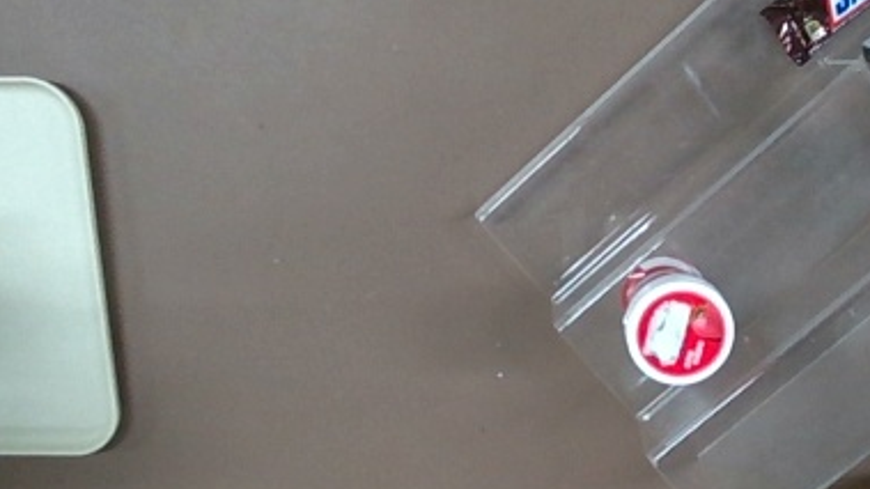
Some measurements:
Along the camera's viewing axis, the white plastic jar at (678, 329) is forty-one centimetres out.
